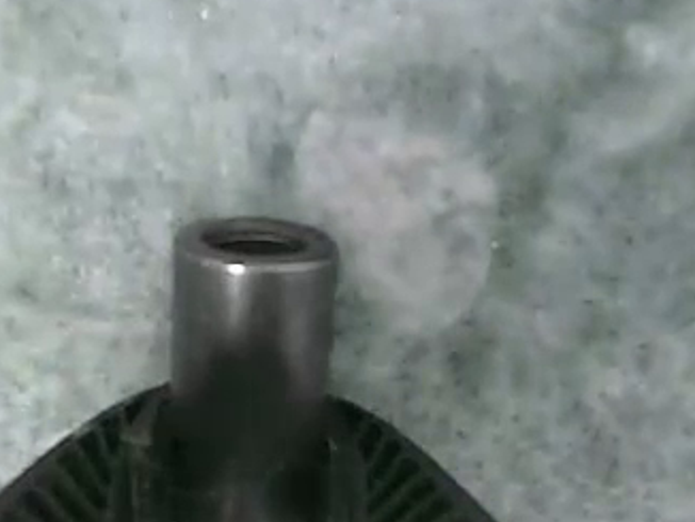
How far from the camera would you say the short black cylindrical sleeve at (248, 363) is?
10.8 cm
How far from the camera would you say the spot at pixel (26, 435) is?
13.0 cm
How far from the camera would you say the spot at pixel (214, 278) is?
10.7 cm
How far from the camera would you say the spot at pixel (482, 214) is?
13.0 cm
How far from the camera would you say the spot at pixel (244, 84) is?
12.6 cm
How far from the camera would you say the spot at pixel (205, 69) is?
12.5 cm
